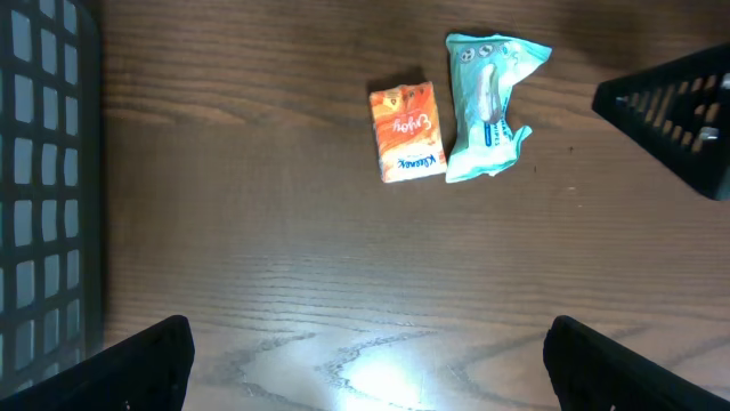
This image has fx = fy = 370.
What's the depth of the spot at (159,375) in this frame? Tell me briefly.
8.5 cm from the camera.

Could you check if the spot at (594,23) is closer to the camera than 70 cm?
Yep

Give the depth of the spot at (667,171) relative to the camera. Tell me briefly.
Somewhere near 33.7 cm.

Distance between the spot at (667,171) and the spot at (574,184) please
Tell me briefly.
9.0 cm

Estimate, in the real 3D scene, the distance from the spot at (300,45) to the spot at (594,23). Tell me briefly.
My estimate is 26.4 cm.

